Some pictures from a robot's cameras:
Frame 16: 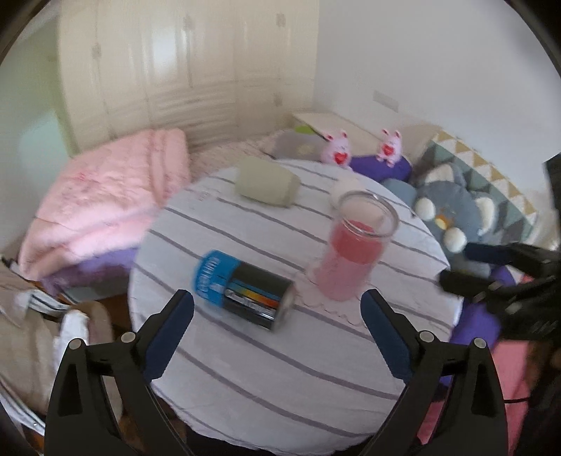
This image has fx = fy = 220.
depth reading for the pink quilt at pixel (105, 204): 65 centimeters
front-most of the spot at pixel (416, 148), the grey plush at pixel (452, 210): the grey plush at pixel (452, 210)
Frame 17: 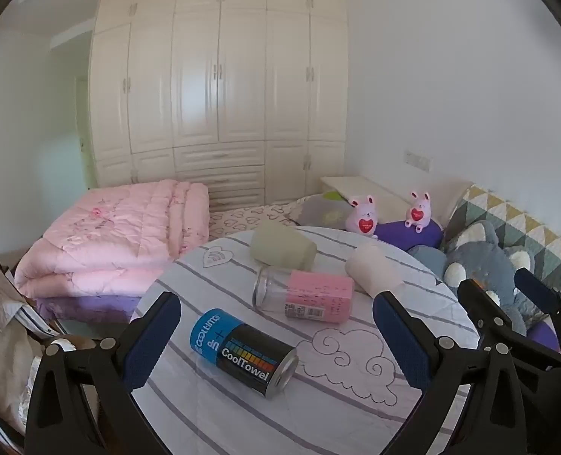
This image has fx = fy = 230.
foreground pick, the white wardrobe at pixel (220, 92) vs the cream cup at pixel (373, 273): the cream cup
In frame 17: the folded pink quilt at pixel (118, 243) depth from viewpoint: 74 centimeters
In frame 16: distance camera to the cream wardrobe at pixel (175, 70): 128 centimeters
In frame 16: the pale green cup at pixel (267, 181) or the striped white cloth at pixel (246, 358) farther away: the pale green cup
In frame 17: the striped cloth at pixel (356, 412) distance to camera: 19 centimeters
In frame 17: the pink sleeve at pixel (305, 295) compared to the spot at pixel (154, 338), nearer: the spot at pixel (154, 338)
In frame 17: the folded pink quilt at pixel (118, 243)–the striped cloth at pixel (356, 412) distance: 91 centimeters
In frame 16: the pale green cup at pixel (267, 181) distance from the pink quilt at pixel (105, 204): 70 centimeters
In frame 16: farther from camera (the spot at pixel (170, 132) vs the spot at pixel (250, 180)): the spot at pixel (170, 132)
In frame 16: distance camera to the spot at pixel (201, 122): 170 centimeters
